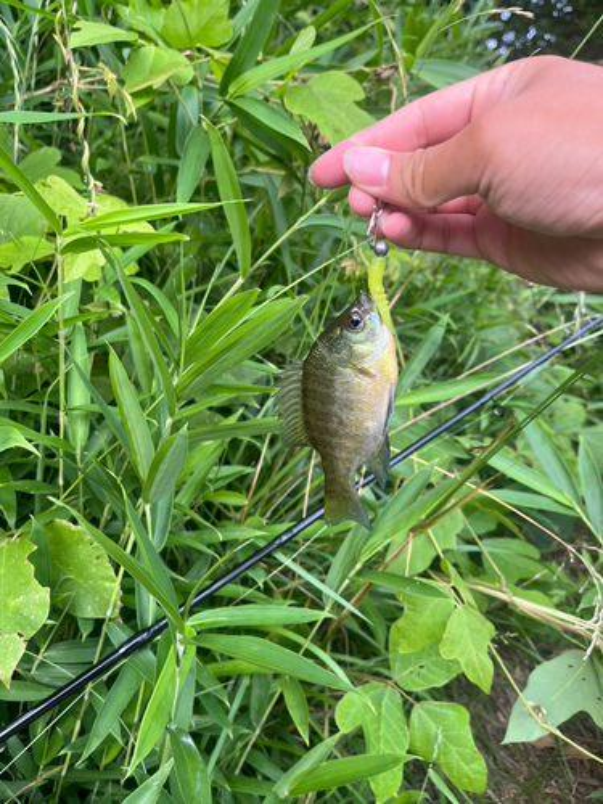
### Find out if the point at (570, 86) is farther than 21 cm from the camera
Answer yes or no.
Yes

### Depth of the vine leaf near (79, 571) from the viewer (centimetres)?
It's roughly 51.1 cm from the lens.

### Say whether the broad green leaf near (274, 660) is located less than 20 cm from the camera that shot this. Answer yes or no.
No

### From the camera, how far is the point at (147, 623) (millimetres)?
It's roughly 507 mm from the lens.

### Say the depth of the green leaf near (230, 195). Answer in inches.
22.0 in.

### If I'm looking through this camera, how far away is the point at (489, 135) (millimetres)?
Depth: 455 mm.

